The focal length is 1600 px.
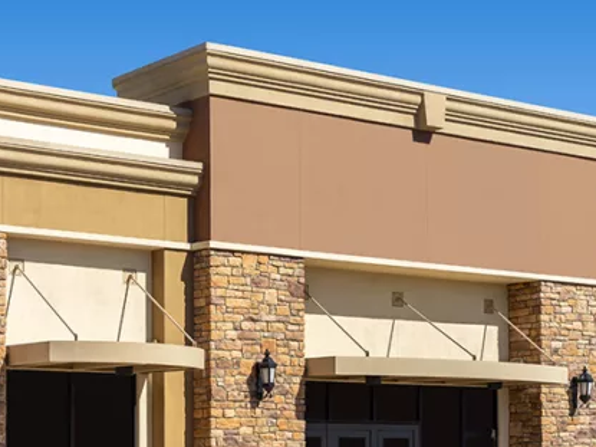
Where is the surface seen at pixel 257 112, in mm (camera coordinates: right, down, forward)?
(-660, -1799, 26287)

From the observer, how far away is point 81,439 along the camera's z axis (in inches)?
964

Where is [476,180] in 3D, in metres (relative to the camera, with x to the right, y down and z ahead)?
(3.22, -0.77, 29.60)

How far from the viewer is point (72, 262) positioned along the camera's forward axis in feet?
80.5

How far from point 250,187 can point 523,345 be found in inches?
285

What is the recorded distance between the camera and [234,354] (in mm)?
25449

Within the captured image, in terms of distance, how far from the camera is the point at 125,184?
24.8m

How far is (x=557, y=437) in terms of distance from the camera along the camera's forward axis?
30042mm

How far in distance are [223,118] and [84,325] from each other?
13.3 ft

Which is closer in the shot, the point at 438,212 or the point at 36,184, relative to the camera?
the point at 36,184

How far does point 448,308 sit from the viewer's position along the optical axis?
1172 inches

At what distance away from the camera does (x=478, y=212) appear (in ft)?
96.9

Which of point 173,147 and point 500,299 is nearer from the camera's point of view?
point 173,147

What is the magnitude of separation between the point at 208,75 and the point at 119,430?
5803mm

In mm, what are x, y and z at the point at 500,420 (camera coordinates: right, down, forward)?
(3821, 3727, 30598)

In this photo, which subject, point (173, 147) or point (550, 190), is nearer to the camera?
point (173, 147)

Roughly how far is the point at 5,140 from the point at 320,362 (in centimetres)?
666

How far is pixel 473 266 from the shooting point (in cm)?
2935

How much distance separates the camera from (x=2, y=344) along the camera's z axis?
23.1 metres

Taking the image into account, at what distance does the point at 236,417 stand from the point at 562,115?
9.57m

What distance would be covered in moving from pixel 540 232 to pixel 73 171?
405 inches
